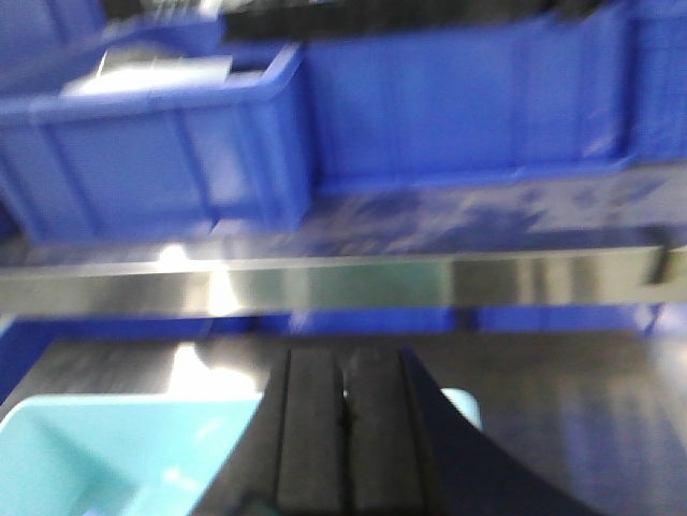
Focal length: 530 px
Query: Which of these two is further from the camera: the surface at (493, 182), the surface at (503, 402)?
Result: The surface at (493, 182).
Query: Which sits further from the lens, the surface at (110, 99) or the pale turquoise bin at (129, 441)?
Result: The surface at (110, 99).
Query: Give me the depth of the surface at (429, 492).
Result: Approximately 2.8 in.
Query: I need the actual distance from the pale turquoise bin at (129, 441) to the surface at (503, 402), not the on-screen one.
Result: Approximately 12.0 in.
